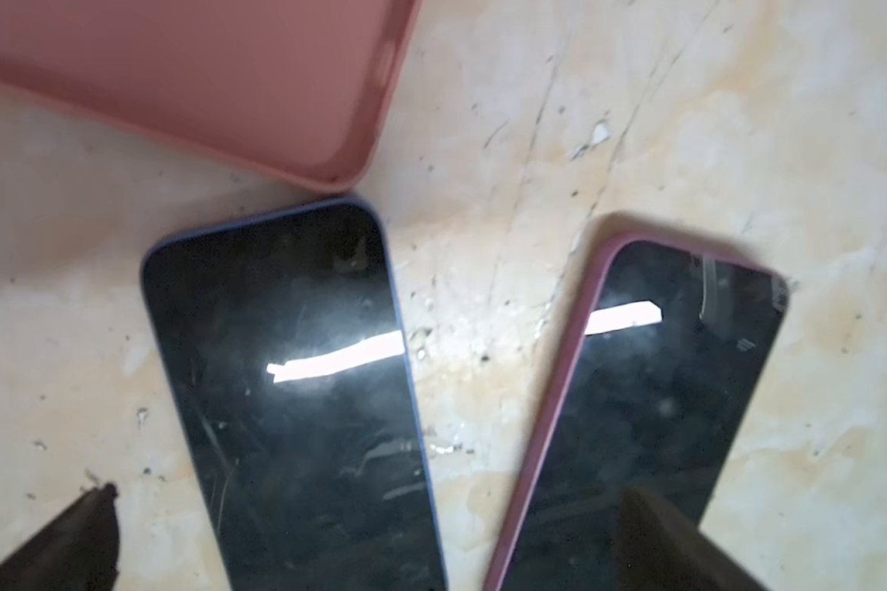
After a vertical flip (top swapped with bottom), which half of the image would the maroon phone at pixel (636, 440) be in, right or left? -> right
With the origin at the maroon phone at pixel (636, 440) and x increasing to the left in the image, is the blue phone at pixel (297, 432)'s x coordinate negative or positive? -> positive
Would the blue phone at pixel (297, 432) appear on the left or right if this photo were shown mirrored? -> right
